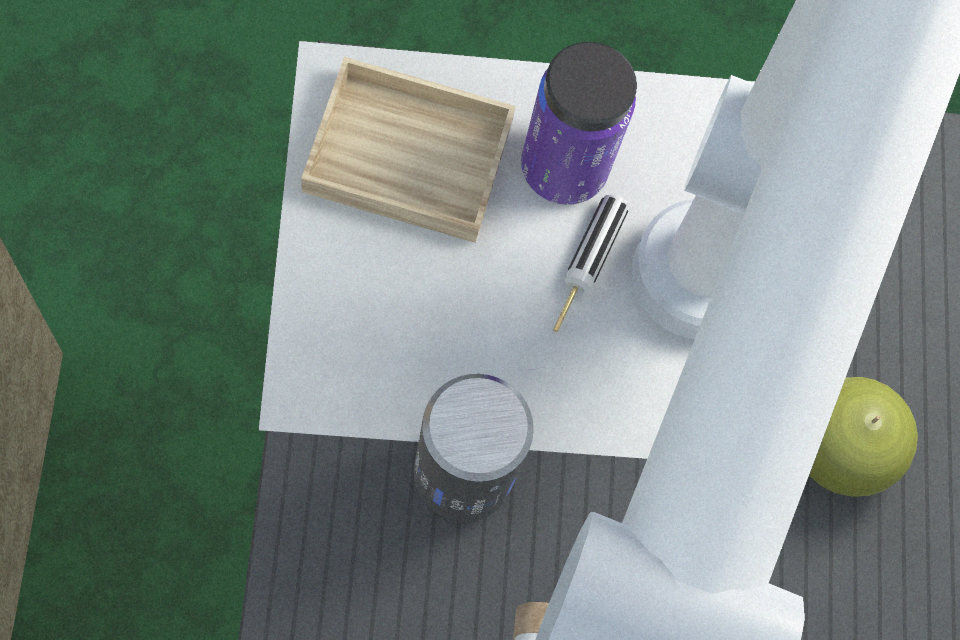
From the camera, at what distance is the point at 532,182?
108.3 centimetres

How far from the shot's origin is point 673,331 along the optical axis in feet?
3.489

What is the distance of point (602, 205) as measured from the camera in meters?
1.081

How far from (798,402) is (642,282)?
20.59 inches

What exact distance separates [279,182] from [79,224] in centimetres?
26.2

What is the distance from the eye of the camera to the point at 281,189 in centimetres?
203.0

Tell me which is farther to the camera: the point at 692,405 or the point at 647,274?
the point at 647,274

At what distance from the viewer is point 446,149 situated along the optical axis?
3.606 feet

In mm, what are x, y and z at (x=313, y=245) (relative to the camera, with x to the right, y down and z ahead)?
(-115, -52, 1069)

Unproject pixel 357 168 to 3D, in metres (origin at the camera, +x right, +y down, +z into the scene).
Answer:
(-0.086, -0.107, 1.088)

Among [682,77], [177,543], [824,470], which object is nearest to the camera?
[824,470]

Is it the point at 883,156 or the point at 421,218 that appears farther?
the point at 421,218

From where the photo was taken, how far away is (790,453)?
0.528 metres

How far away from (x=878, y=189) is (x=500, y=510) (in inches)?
20.50

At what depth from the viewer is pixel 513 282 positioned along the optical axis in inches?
42.24

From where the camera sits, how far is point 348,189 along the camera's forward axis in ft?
3.478

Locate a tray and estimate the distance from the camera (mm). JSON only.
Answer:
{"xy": [408, 149], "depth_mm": 1096}

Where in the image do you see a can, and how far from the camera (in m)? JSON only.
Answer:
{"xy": [471, 446], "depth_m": 0.905}

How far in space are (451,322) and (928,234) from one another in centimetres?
35.2
